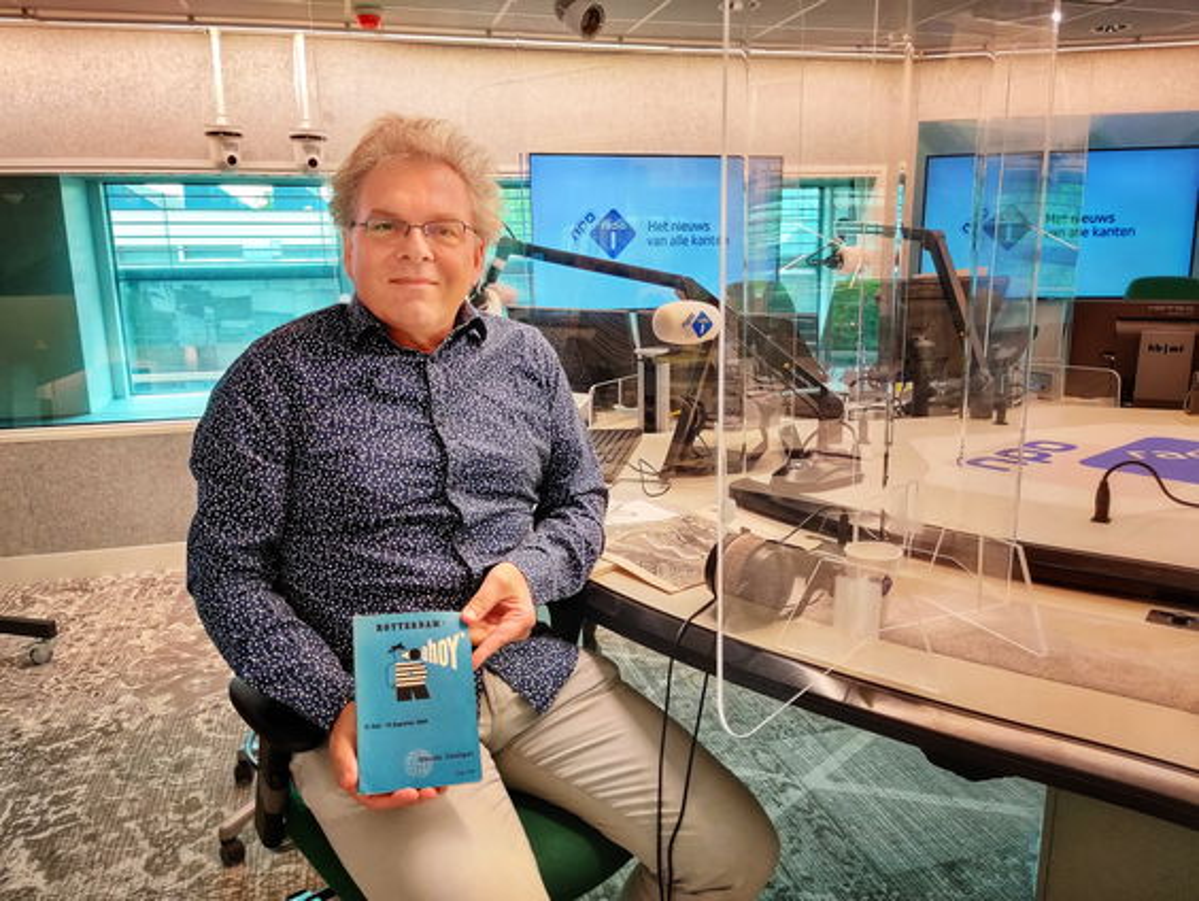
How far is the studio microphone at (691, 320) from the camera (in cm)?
175.0
